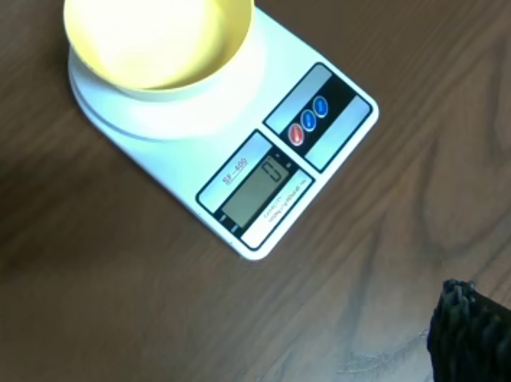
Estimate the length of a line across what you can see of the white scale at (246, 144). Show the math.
Actual size ~ 14.9 cm
Opposite edges: (151, 174), (278, 25)
Size in the image = sqrt((278 - 151)**2 + (174 - 25)**2) = 196 px
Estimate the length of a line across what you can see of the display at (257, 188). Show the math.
Actual size ~ 5.1 cm
Opposite edges: (231, 219), (279, 164)
Size in the image = sqrt((279 - 231)**2 + (219 - 164)**2) = 73 px
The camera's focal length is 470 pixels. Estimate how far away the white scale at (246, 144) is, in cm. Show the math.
Distance = focal length * actual size / size in the image = 470 * 14.9 / 196 = 35.7 cm
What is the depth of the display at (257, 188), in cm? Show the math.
Distance = focal length * actual size / size in the image = 470 * 5.1 / 73 = 32.8 cm
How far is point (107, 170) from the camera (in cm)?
34.3
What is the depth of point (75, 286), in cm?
31.6
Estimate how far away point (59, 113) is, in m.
0.36
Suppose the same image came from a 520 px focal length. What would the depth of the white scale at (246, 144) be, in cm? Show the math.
Distance = focal length * actual size / size in the image = 520 * 14.9 / 196 = 39.5 cm
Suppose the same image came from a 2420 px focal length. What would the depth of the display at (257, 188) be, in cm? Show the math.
Distance = focal length * actual size / size in the image = 2420 * 5.1 / 73 = 169.1 cm
